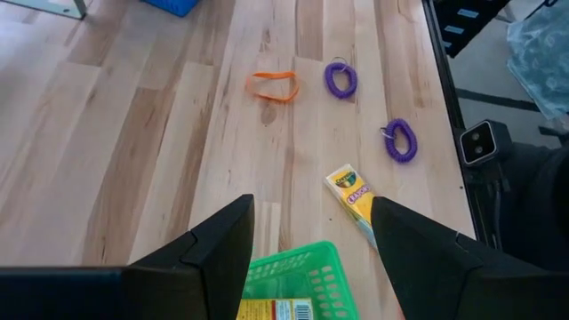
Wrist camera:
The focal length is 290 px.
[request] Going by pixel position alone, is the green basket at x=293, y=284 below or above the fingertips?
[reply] Below.
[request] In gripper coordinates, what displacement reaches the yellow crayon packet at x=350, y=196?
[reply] Right 5.6 centimetres, down 7.9 centimetres and forward 17.3 centimetres.
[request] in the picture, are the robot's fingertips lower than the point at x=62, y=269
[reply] No.
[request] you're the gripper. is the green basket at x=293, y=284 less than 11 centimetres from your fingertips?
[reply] No.
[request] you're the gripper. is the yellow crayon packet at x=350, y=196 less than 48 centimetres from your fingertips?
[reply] Yes.
